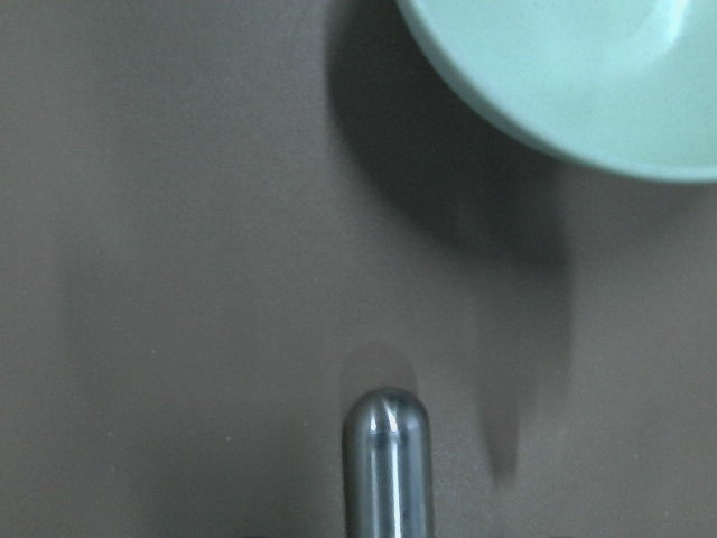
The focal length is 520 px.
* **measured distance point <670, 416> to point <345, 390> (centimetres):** 10.9
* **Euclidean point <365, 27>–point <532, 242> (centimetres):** 8.3
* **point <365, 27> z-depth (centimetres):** 15.3
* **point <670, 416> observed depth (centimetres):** 17.2
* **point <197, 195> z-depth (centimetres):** 15.5
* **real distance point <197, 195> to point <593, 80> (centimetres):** 12.2
